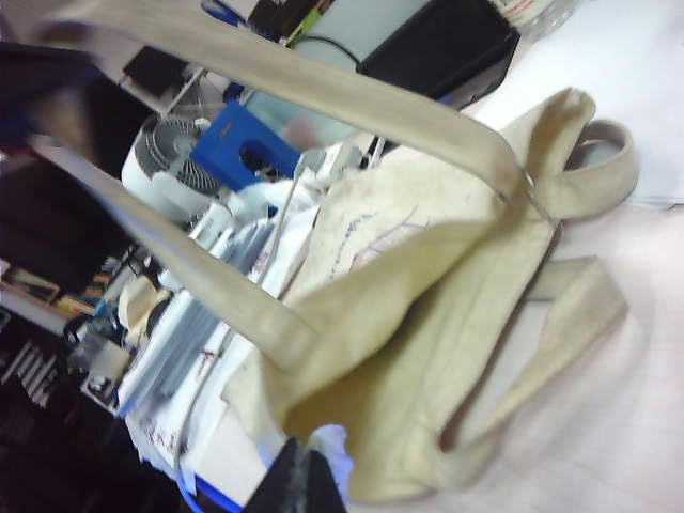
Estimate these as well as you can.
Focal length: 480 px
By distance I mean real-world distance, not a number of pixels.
<question>Compute the norm of the vector from the spot at pixel <446, 191> to the spot at pixel <603, 430>.</question>
<answer>23.2cm.</answer>
<question>Compute the norm of the vector from the spot at pixel <112, 358> to the spot at pixel <616, 145>.</question>
<answer>114.3cm.</answer>
<question>Compute the norm of the vector from the spot at pixel <586, 393> to the spot at pixel <199, 211>.</question>
<answer>92.4cm.</answer>
<question>How far back from the lens is the spot at pixel <616, 145>?</question>
<answer>30.6cm.</answer>
<question>how far away is the spot at pixel <586, 393> from the camera in this shot</question>
<answer>23.2cm.</answer>
